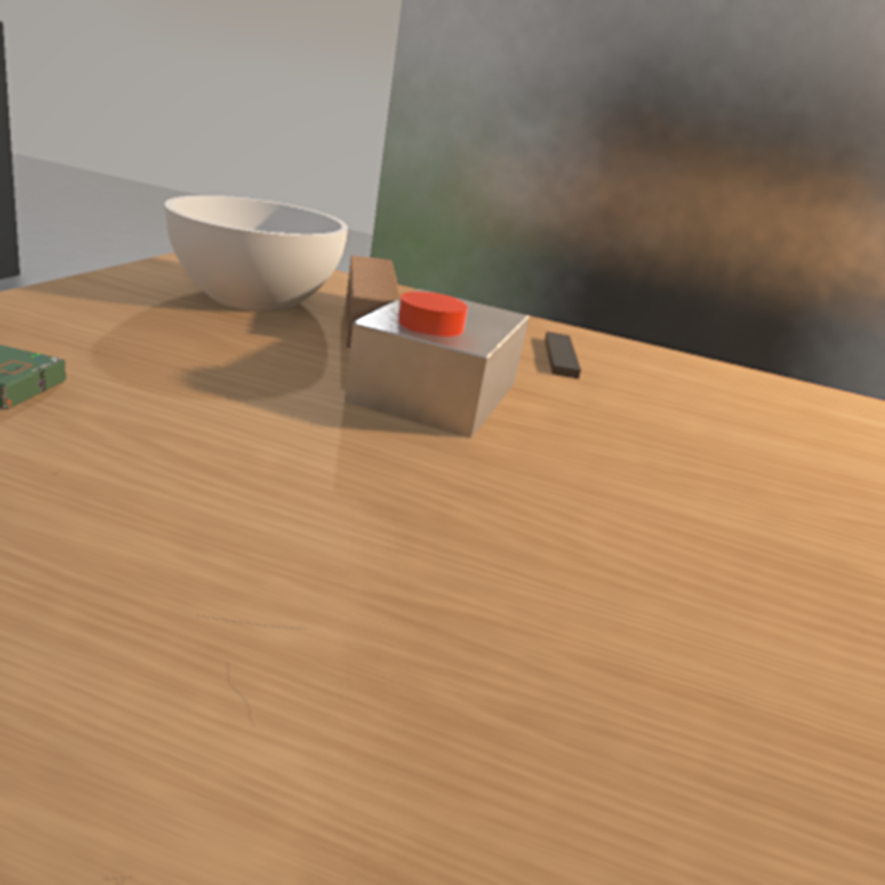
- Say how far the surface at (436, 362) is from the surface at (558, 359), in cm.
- 12 cm
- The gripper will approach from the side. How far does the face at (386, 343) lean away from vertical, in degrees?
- 0 degrees
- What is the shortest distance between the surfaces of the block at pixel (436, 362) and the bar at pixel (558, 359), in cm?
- 3 cm
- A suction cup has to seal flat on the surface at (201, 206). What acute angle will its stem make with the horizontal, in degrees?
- 4 degrees
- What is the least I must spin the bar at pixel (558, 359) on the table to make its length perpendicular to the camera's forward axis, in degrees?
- 87 degrees
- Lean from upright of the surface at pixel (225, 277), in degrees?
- 29 degrees
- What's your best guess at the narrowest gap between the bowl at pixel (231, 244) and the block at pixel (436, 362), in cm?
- 6 cm
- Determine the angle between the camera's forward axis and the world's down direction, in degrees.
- 65 degrees
